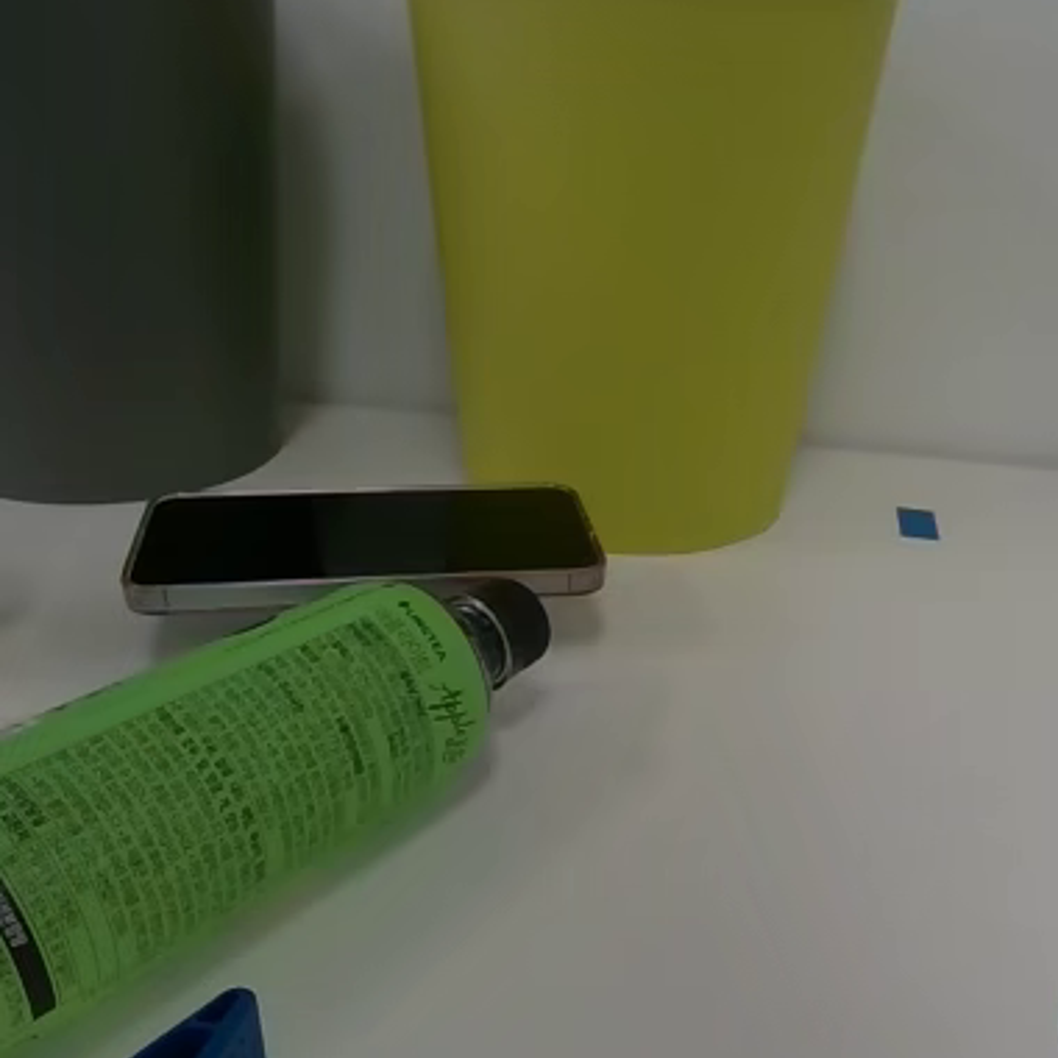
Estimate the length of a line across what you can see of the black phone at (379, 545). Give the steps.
Actual size ≈ 16.1 cm
Edge pixels: (127, 557), (594, 536)
Size in the image = sqrt((594 - 127)^2 + (557 - 536)^2) = 467 px
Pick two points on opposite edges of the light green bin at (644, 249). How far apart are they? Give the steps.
Actual size ≈ 17.0 cm
Edge pixels: (436, 228), (837, 269)
Size in the image = sqrt((837 - 436)^2 + (269 - 228)^2) = 403 px
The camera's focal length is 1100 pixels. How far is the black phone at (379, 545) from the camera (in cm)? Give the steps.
Depth = focal length * actual size / size in the image = 1100 * 16.1 / 467 = 37.9 cm
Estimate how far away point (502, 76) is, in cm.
38.6
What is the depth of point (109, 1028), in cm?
24.7
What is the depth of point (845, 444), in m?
0.64
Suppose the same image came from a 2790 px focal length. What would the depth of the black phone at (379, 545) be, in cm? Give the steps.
Depth = focal length * actual size / size in the image = 2790 * 16.1 / 467 = 96.2 cm
